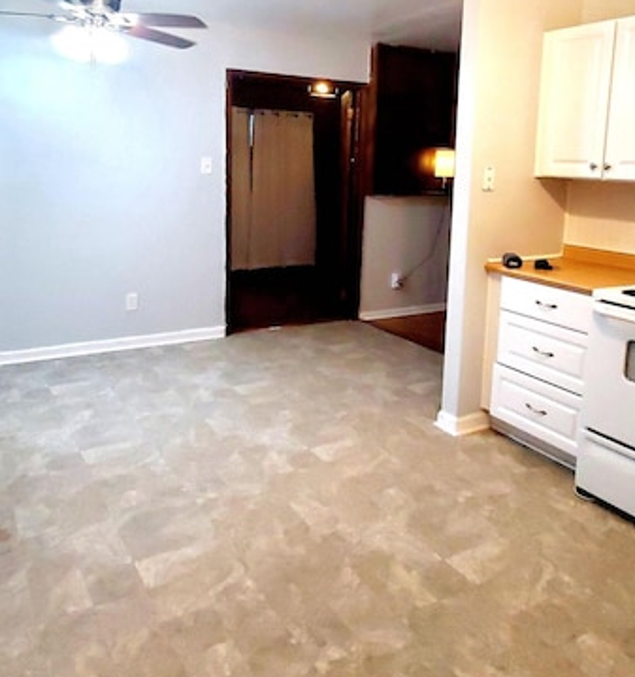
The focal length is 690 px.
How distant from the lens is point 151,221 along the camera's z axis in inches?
201

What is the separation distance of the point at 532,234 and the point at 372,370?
4.81 feet

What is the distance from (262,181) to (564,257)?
14.1ft

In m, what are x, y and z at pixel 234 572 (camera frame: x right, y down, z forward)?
(-0.29, 0.83, 2.40)

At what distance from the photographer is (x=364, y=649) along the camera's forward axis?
200 cm

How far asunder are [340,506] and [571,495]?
103cm

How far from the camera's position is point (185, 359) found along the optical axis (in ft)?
16.2

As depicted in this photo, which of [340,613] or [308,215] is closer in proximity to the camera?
[340,613]

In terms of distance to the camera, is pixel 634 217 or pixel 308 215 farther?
pixel 308 215

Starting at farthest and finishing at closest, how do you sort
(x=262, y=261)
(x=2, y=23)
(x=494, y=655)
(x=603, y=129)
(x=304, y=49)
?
1. (x=262, y=261)
2. (x=304, y=49)
3. (x=2, y=23)
4. (x=603, y=129)
5. (x=494, y=655)

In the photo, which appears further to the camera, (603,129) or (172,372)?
(172,372)

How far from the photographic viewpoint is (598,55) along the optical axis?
3.26m

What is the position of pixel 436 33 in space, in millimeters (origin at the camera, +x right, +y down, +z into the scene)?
(890, -2275, 5351)

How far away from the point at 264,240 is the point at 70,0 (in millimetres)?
4192

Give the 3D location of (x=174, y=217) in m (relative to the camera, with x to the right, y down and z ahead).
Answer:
(-1.06, -0.88, 5.19)

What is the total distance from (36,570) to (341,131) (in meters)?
4.61

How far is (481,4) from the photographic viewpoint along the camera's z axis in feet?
11.0

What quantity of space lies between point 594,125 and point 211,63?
114 inches

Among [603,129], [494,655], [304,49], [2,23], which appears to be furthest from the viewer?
[304,49]

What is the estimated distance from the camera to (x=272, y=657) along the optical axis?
1.97m

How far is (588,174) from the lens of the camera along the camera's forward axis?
3.35 m

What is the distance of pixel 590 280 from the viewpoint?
3204mm

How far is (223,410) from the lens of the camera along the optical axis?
13.0 feet
